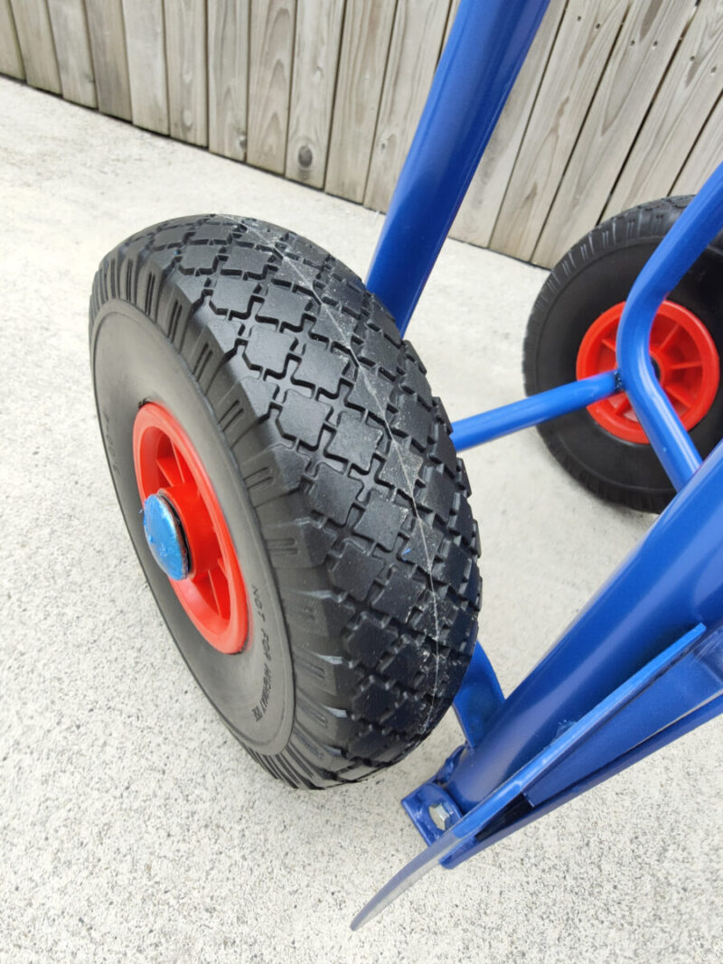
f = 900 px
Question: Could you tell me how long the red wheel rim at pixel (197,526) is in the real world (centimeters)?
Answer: 12.6 centimeters

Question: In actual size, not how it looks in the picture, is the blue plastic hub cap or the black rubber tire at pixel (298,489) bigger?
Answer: the black rubber tire

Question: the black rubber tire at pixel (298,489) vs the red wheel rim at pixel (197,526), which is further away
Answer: the red wheel rim

